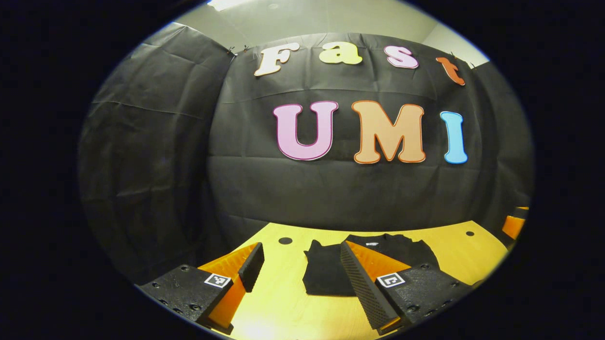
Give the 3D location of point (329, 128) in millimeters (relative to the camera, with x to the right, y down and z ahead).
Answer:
(115, -199, 616)

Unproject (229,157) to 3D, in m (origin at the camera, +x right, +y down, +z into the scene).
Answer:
(-0.383, -0.072, 0.734)

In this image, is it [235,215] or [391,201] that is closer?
[391,201]

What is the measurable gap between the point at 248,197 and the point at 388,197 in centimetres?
65.1

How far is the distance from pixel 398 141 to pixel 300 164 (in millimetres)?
436

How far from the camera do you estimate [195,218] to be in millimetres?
614

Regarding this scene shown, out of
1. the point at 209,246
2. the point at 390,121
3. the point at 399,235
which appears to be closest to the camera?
the point at 399,235

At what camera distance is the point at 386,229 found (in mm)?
573

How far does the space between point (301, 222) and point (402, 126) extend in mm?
660

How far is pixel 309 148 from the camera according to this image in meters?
0.65

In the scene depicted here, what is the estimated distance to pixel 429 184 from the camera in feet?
1.63

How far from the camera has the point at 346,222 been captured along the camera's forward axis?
619mm

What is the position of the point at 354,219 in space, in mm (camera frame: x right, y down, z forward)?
(224, 247, 609)

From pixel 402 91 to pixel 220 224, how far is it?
125.9 centimetres

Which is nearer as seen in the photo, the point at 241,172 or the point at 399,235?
the point at 399,235

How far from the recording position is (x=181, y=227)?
50.1cm

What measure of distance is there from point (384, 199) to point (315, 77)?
0.72 meters

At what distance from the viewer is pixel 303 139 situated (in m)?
0.66

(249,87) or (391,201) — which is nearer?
(391,201)

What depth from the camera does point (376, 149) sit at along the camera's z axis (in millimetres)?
567

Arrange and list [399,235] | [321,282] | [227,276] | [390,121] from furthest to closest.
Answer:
1. [390,121]
2. [399,235]
3. [321,282]
4. [227,276]

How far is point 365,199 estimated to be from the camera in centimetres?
59.3

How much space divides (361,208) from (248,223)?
0.57 metres
